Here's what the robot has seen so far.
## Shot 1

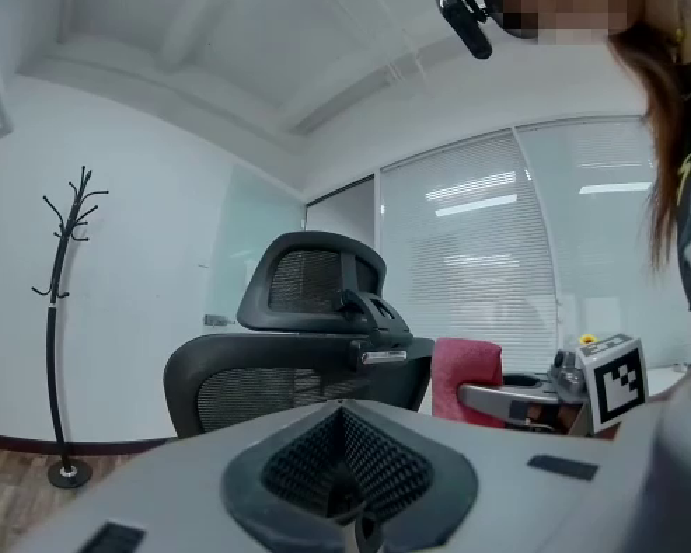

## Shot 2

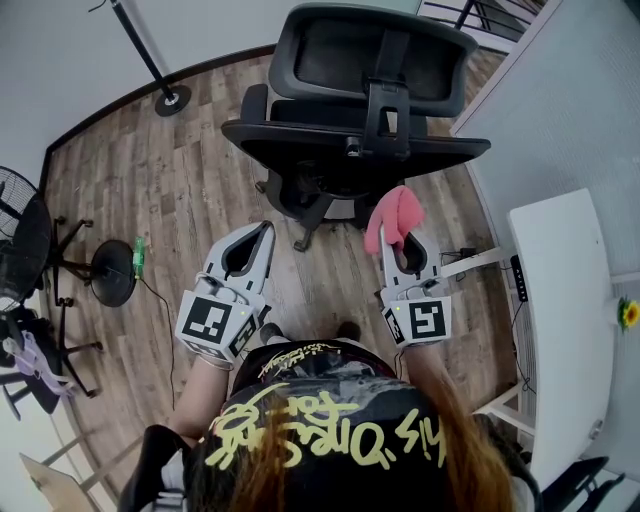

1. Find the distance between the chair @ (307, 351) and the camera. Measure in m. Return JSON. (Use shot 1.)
{"value_m": 0.24}
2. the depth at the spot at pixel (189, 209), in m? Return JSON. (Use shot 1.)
{"value_m": 1.35}
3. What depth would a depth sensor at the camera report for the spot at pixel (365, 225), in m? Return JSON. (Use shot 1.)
{"value_m": 1.76}
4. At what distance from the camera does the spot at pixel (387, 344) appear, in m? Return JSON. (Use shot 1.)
{"value_m": 0.27}
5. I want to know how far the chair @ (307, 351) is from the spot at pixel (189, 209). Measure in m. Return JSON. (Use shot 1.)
{"value_m": 1.69}
